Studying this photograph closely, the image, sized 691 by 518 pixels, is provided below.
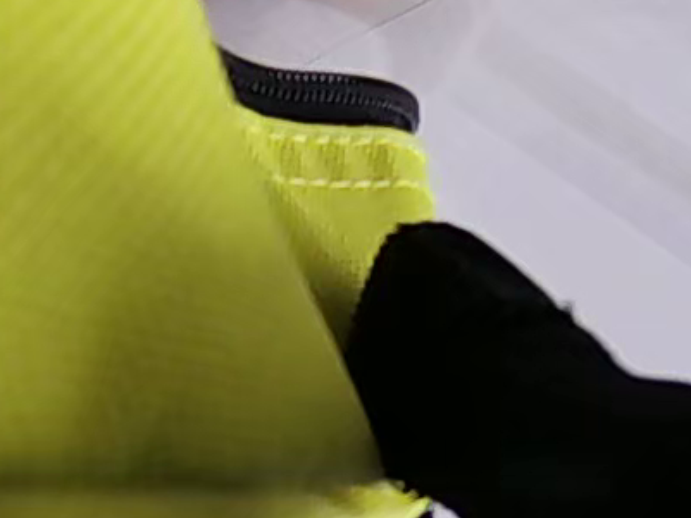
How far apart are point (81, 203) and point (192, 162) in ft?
0.04

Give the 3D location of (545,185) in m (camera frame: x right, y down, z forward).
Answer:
(0.123, -0.045, 0.617)

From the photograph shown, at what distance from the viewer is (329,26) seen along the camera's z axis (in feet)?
2.12

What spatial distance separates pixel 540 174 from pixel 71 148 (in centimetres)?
56.1

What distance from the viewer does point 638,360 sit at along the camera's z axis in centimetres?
56.6

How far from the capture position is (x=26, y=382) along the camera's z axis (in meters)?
0.08

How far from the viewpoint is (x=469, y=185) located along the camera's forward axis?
1.972 feet

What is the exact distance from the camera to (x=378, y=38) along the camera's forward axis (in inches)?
25.57

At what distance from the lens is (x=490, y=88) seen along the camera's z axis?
64.9cm

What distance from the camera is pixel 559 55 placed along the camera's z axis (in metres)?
0.68

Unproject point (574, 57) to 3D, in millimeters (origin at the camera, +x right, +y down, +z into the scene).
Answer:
(155, -137, 685)

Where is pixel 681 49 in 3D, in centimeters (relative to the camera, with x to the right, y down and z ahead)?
(23.5, -14.7, 71.4)

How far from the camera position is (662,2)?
29.01 inches

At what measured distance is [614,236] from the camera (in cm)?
60.9

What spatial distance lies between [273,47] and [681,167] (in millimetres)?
280
